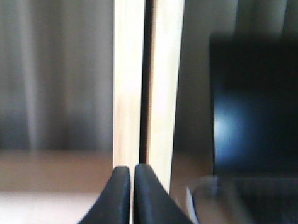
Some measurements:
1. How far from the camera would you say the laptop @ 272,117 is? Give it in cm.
About 51.6 cm
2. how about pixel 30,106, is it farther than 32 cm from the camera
Yes
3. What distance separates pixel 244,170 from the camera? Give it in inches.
About 19.9 in
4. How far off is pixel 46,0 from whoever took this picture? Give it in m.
About 0.555 m
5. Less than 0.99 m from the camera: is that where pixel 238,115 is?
Yes
